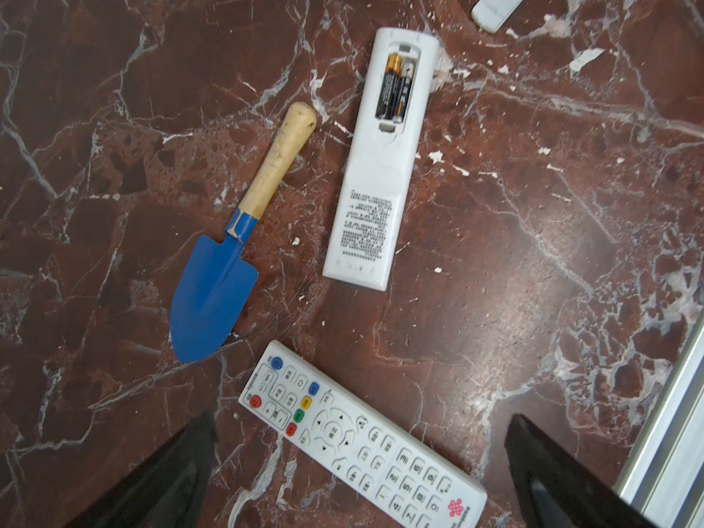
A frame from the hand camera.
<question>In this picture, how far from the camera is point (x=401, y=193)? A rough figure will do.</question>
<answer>It's 8 inches away.</answer>
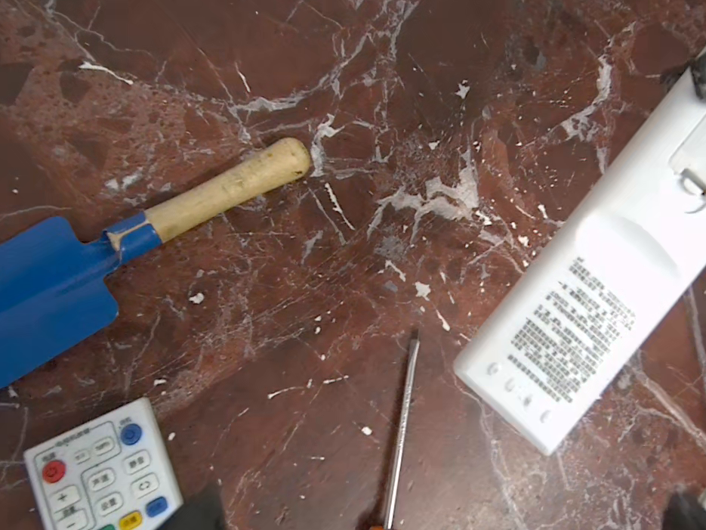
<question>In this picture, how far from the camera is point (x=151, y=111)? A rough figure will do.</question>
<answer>It's 12 inches away.</answer>
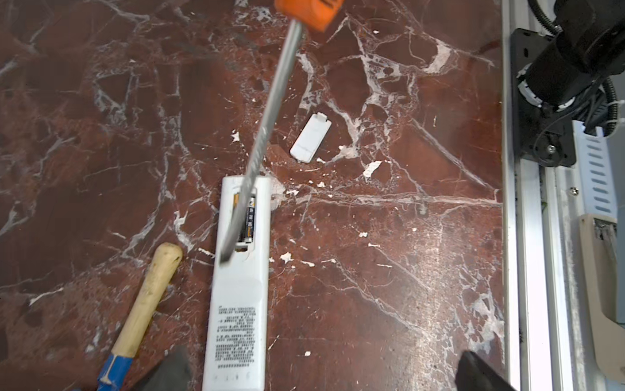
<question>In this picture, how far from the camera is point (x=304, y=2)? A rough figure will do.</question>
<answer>It's 4 inches away.</answer>
